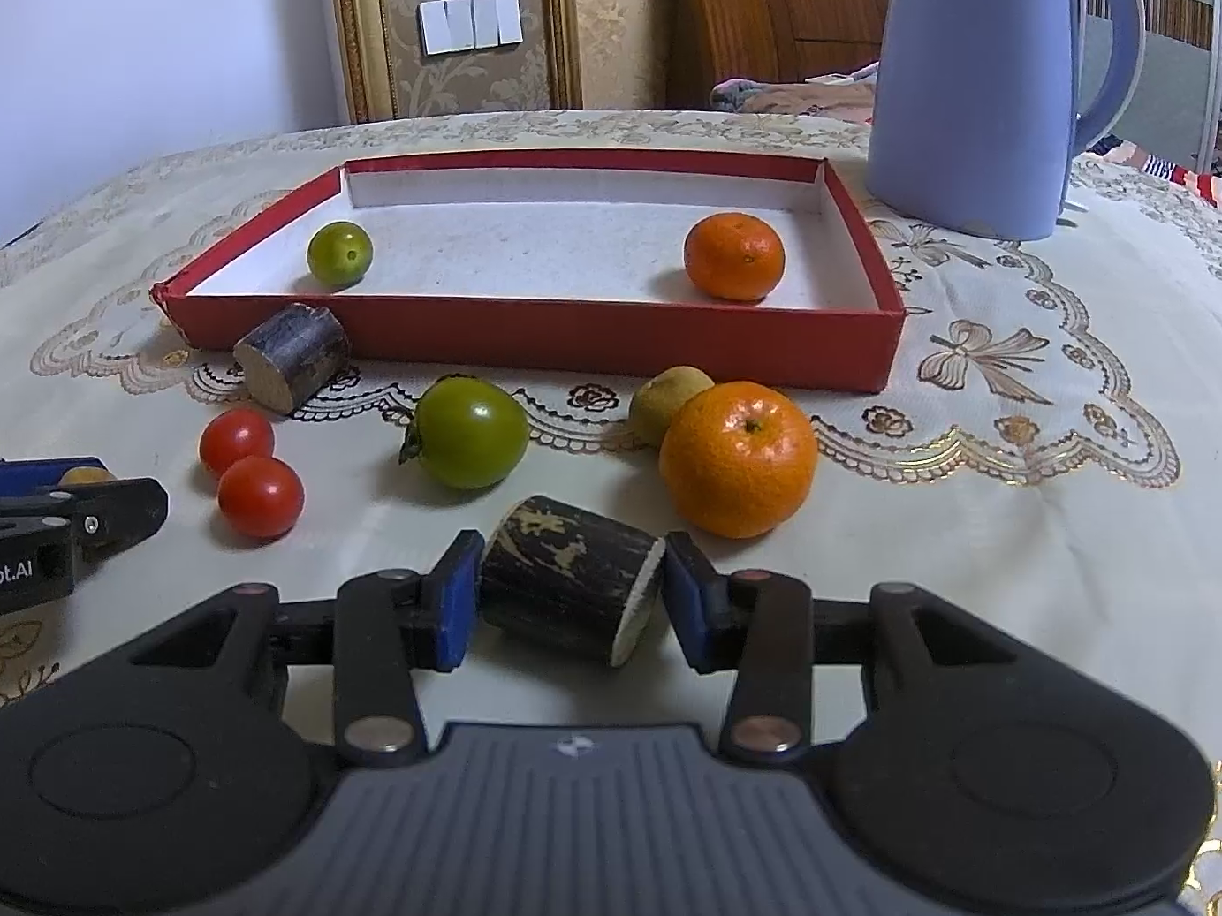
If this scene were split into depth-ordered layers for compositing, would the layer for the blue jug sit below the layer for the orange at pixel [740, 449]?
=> yes
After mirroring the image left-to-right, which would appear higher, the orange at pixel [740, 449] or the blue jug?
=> the blue jug
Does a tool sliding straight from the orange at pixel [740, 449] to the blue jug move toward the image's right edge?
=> yes
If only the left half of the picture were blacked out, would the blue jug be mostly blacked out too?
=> no
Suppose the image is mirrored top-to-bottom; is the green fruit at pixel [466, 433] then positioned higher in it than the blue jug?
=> yes
